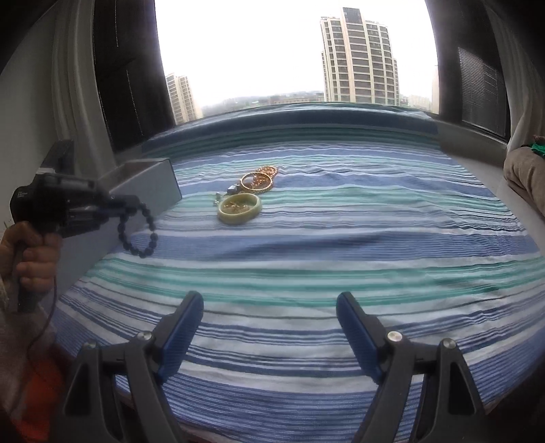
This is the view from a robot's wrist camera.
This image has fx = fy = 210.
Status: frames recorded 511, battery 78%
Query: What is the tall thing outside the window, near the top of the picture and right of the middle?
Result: It is a high-rise building.
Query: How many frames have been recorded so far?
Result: So far, 511 frames have been recorded.
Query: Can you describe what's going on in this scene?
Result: A hand on the left is holding a black gripper with a dark beaded loop hanging from it, over a surface covered in striped blue, green and white cloth. A few ring-shaped items lie on the cloth near a pale box. Behind them is a bright window with tall buildings outside.
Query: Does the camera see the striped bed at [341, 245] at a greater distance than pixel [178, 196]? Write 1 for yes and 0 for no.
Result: 0
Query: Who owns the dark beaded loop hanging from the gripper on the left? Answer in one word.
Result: Unknown
